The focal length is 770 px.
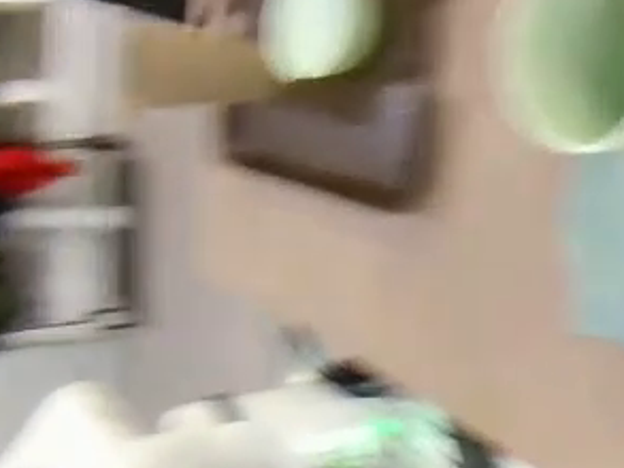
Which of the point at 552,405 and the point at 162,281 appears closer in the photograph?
the point at 552,405

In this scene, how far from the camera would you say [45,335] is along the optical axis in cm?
408.8

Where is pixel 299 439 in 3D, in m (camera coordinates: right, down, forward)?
(-0.018, 0.257, 0.947)

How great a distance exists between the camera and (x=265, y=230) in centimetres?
91.0

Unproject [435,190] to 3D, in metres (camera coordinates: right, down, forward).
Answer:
(0.102, -0.037, 0.642)

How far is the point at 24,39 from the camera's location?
3733 millimetres

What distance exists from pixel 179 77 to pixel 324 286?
0.261m

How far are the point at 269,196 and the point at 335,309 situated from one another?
0.586 feet

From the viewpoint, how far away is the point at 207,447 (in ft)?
2.923

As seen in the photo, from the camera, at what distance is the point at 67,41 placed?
384.0 cm

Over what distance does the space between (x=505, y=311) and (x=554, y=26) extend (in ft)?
0.943

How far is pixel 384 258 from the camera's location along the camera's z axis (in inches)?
28.00

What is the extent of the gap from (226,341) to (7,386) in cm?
179.3

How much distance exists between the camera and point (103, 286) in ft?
13.656

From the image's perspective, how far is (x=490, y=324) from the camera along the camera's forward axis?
59.1 centimetres

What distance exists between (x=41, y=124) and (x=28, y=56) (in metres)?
0.366

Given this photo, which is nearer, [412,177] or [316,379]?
[412,177]

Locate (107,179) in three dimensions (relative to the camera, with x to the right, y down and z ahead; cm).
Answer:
(-108.5, -30.4, 402.7)

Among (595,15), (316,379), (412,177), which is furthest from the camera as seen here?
(316,379)

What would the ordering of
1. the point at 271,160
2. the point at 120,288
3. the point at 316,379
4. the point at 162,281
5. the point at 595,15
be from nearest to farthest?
the point at 595,15 < the point at 271,160 < the point at 316,379 < the point at 162,281 < the point at 120,288

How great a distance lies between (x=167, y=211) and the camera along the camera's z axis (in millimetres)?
3498

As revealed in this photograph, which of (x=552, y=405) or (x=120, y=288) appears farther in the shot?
(x=120, y=288)

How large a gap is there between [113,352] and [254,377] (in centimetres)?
176.0
